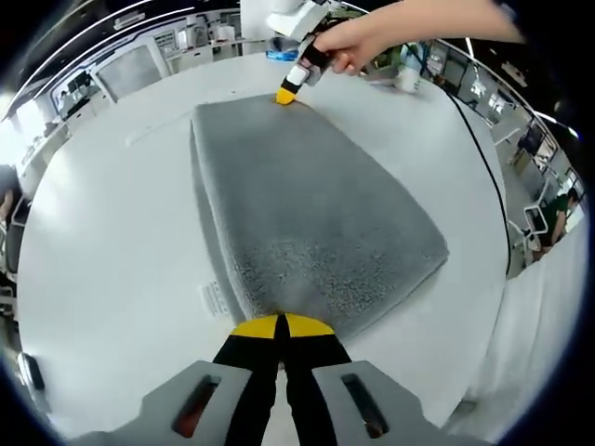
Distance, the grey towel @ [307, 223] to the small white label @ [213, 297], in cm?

roughly 9 centimeters

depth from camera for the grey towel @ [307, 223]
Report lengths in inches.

Estimated at 6 inches.

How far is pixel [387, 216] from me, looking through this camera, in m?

Close to 0.15 meters.

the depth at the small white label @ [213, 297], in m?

Close to 0.13 meters.

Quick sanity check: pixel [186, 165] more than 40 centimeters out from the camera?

nope

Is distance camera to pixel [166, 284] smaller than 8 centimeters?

nope

